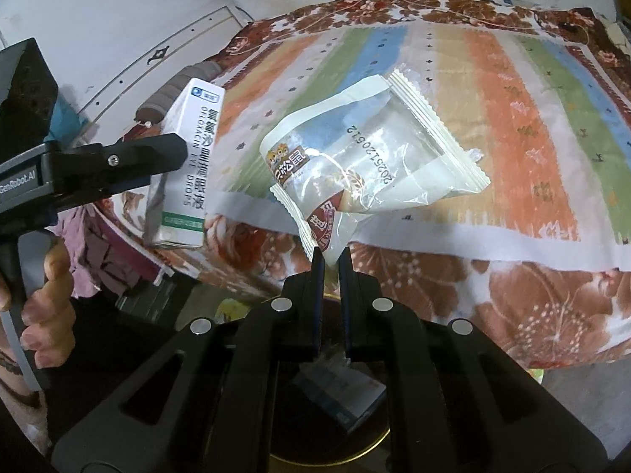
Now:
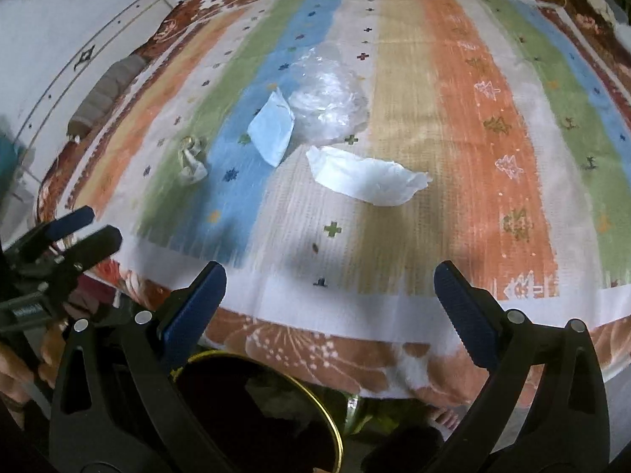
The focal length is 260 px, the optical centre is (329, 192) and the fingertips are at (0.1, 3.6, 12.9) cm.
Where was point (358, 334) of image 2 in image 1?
[436, 251]
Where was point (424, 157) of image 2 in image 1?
[476, 145]
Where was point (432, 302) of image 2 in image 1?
[489, 231]
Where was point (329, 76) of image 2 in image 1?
[402, 92]
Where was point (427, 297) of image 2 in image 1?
[485, 227]
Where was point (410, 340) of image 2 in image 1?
[475, 258]
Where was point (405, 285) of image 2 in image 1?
[470, 219]
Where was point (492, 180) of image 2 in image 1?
[523, 163]
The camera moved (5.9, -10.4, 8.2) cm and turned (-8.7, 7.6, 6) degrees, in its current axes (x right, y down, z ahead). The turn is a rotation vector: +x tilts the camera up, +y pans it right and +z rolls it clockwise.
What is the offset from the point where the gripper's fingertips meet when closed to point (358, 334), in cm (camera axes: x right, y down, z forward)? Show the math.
Same point in image 1: (436, 251)
Lens distortion: too large to triangulate
Estimated depth ≈ 19.0 cm
Right of the camera ≈ 2.4 cm
Down from the camera ≈ 11.7 cm
From the fingertips = (right, down, depth) - fingertips = (2.4, 11.7, 19.0) - (0.1, 3.6, 12.9) = (2.3, 8.1, 6.1) cm
Would the fingertips close on that exact spot? no
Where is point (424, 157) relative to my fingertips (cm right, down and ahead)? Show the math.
Same point in image 1: (476, 145)
Lens distortion: too large to triangulate
Estimated depth ≈ 26.7 cm
Right of the camera ≈ 10.3 cm
Down from the camera ≈ -3.8 cm
From the fingertips = (right, down, depth) - fingertips = (10.3, -3.8, 26.7) - (0.1, 3.6, 12.9) = (10.2, -7.4, 13.8) cm
Would the fingertips close on that exact spot? no
